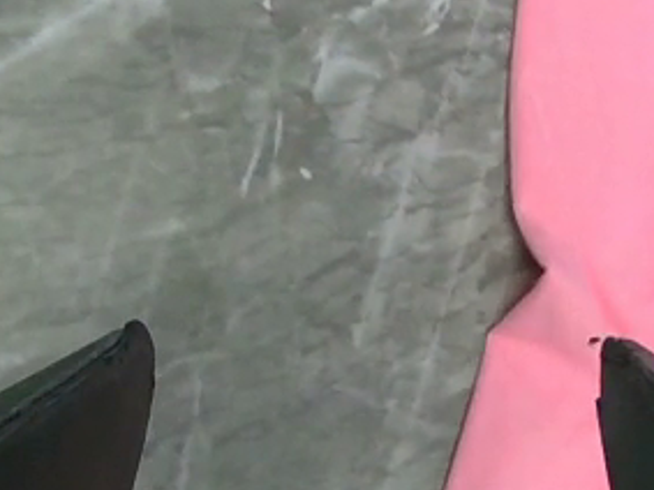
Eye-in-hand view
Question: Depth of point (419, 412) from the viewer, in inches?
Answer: 12.4 inches

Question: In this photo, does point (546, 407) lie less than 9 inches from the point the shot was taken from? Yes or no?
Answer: No

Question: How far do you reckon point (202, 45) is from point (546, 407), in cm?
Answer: 18.0 centimeters

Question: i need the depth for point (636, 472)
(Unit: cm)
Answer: 12.3 centimeters

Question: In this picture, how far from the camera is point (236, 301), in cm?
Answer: 28.8 centimeters

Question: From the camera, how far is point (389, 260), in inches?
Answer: 12.2 inches

